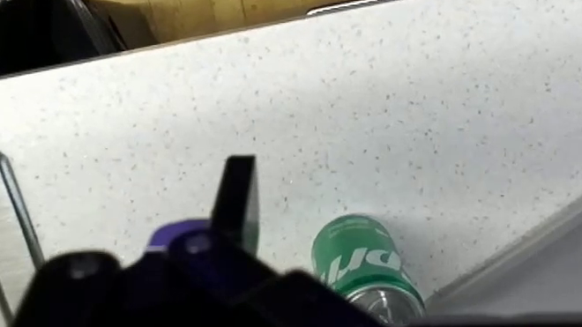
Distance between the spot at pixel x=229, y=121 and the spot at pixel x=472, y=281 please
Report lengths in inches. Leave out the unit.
8.0

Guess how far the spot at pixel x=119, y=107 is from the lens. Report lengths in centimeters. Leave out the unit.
41.9

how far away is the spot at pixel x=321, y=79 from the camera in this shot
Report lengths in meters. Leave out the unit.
0.420

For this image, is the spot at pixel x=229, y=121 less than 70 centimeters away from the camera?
yes

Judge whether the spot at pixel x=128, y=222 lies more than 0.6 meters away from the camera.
no

